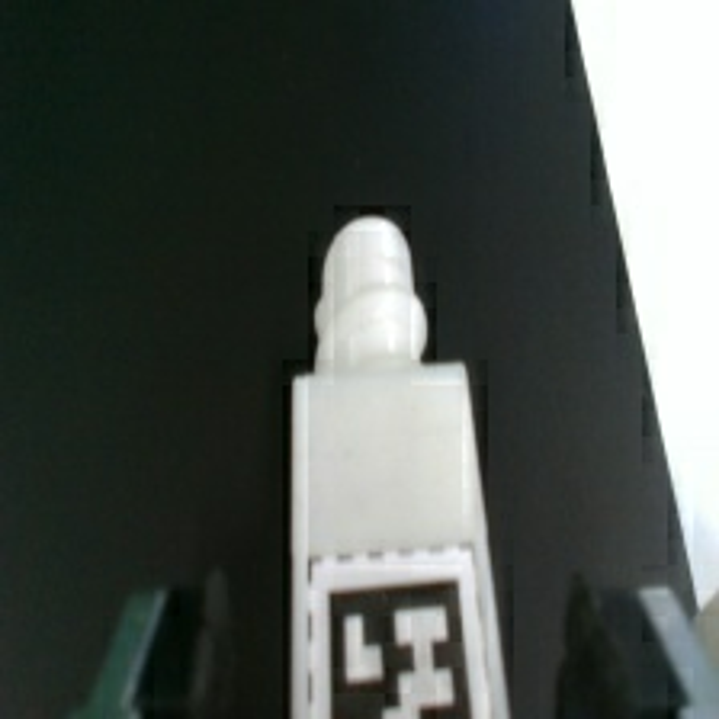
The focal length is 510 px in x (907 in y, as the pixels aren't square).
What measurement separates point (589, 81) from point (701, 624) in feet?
0.327

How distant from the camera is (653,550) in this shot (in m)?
0.111

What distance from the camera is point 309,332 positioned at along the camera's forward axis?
5.03 inches

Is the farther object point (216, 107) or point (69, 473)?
point (216, 107)

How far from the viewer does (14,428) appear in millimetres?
117

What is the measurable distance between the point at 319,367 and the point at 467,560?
3.9 cm

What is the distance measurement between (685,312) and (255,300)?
11.2cm

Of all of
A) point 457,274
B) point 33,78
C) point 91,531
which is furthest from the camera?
point 33,78

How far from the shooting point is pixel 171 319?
128 millimetres

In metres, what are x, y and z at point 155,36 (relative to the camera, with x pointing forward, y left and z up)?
(0.165, 0.068, 0.058)

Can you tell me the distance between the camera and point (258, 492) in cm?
11.3

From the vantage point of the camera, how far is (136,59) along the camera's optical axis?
0.161m

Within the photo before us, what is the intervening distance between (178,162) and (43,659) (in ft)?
0.264

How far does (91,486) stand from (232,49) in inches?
3.52

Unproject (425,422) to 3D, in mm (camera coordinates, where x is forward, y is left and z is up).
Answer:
(85, -10, -6)

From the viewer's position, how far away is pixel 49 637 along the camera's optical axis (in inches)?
4.02

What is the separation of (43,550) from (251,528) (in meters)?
0.044

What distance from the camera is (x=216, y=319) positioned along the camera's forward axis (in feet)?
0.422

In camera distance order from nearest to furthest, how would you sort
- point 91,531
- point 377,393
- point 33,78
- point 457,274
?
point 377,393
point 91,531
point 457,274
point 33,78

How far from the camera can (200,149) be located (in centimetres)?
14.8

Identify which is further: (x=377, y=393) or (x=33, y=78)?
(x=33, y=78)

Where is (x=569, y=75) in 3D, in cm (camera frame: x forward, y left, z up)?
(16.3, -6.6, 5.0)

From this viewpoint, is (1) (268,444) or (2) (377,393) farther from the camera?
(1) (268,444)
